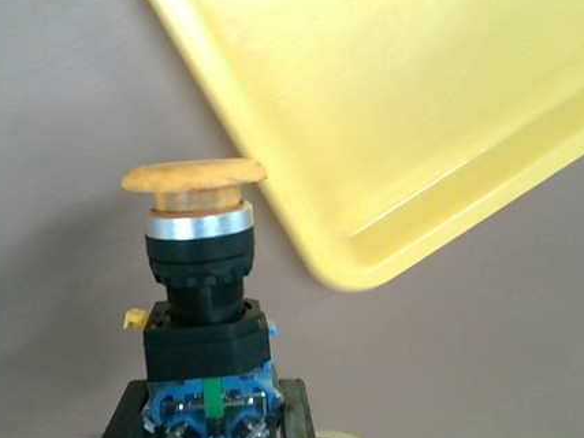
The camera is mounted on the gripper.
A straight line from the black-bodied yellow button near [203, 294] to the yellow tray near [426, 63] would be 24 cm long.
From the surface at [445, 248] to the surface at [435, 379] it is 10 cm.
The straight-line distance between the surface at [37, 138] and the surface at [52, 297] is 9 cm.
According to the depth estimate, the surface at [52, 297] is 30 cm from the camera.
